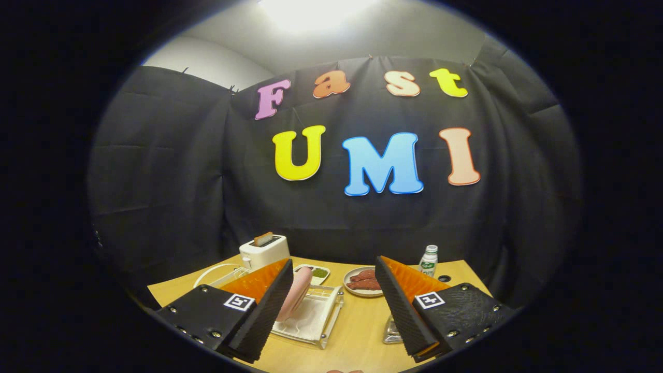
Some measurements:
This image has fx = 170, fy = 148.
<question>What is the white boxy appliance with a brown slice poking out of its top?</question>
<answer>A toaster</answer>
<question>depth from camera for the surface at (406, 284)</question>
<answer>0.092 meters</answer>
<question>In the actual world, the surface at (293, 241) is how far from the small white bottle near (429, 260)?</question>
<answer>0.660 meters</answer>
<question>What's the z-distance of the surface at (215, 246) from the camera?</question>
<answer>0.850 meters</answer>
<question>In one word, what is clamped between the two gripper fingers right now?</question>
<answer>Nothing</answer>
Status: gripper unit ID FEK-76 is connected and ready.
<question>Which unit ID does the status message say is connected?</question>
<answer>The connected gripper unit ID is FEK-76.</answer>
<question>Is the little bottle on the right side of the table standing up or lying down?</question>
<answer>Standing upright</answer>
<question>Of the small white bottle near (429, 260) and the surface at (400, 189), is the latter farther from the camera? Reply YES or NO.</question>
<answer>YES</answer>
